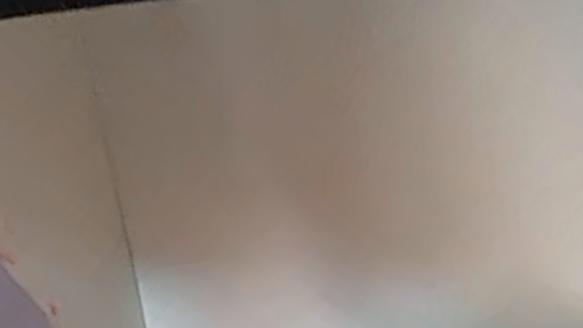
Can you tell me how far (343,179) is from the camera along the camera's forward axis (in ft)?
2.909

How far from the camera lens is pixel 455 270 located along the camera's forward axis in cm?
86.4

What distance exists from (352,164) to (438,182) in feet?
0.343

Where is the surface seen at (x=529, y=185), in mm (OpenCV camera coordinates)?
(236, 21, 754)

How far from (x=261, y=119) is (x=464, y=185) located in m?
0.248

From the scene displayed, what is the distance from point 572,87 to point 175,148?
50.4 cm

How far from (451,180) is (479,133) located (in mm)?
78

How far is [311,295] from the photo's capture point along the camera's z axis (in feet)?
3.020

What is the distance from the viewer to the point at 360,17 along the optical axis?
745mm

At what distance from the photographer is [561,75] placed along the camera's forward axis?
62.0 cm

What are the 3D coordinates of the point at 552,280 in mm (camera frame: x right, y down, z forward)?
(275, 122, 804)

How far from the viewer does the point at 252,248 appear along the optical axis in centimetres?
95.3

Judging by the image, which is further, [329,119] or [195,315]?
[195,315]

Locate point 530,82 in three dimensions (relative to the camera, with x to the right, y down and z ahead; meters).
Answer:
(0.206, -0.071, 0.652)

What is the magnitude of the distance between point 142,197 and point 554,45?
0.577 m

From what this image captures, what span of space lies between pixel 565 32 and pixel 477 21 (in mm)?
86

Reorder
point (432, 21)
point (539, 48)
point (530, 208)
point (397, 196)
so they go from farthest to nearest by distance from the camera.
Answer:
point (397, 196) → point (530, 208) → point (432, 21) → point (539, 48)

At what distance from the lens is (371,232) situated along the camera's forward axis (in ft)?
2.913

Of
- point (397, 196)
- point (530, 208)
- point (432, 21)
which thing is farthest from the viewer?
point (397, 196)

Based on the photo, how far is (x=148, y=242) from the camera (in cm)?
99.9

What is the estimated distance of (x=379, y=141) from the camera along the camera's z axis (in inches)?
32.86

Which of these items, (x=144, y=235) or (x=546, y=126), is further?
(x=144, y=235)

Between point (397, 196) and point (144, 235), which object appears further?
point (144, 235)
